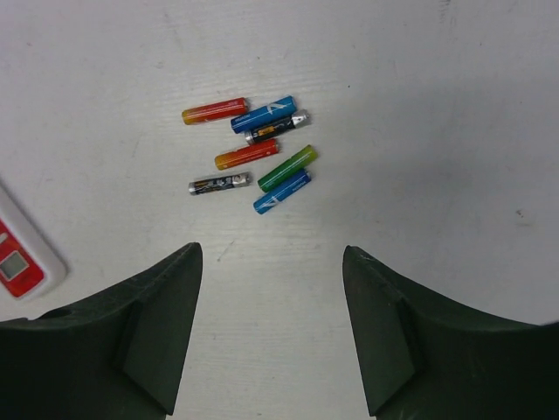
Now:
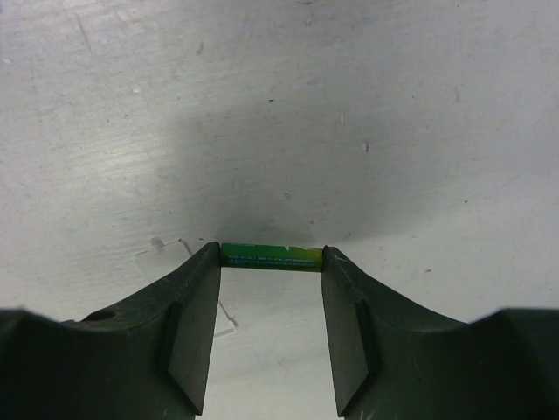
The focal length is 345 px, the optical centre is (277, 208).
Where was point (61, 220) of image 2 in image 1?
hidden
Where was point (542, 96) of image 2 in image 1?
[303, 332]
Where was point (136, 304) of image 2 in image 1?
on the gripper
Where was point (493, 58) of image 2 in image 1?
[271, 310]
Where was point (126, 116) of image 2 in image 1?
hidden
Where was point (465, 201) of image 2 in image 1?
[273, 377]
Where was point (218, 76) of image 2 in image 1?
hidden
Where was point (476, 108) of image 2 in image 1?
[268, 330]
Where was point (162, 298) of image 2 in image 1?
on the gripper
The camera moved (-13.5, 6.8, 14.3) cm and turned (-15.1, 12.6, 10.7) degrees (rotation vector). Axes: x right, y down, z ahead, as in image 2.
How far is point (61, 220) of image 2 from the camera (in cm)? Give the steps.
In image 1: hidden, so can't triangulate
Depth by eye ≈ 13.9 cm
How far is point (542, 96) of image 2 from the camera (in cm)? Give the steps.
In image 1: (303, 332)
Lens distortion: small
Corrected for the turn = (303, 332) rotated by (15.1, -12.6, -10.7) degrees = (241, 237)
Parallax in x = 241 − 542 = -301 px
Pixels from centre = 241 − 277 = -36 px
Depth = (focal length × move right − pixels from centre × move ahead) ÷ parallax = (345 × (-13.5) − (-36) × 14.3) ÷ (-301) = (-4657.5 − (-514.8)) ÷ (-301) = -4142.7 ÷ (-301) = 13.8 cm
